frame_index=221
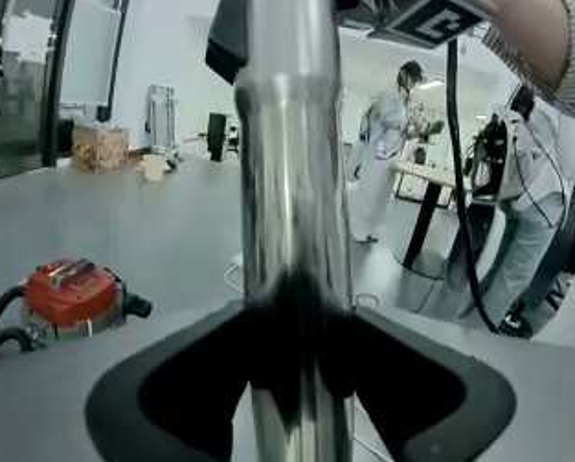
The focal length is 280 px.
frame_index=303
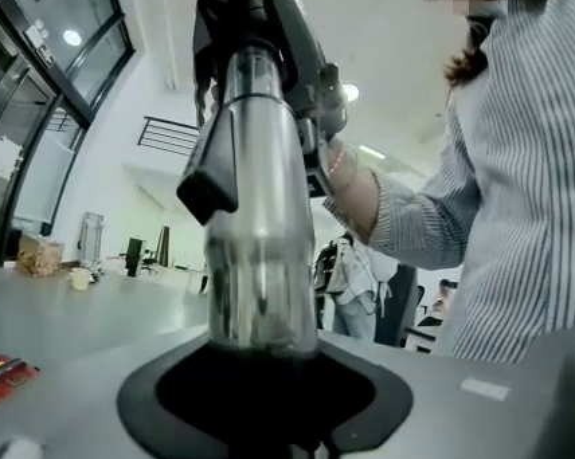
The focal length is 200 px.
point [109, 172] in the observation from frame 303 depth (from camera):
3.2 m.
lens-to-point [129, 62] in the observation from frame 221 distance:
3.0 m.
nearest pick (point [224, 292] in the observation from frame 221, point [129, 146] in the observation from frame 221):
Point [224, 292] in the observation from frame 221.
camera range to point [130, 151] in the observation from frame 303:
3.6 m.
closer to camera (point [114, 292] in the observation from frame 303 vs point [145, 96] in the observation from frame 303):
Point [114, 292] in the observation from frame 303.
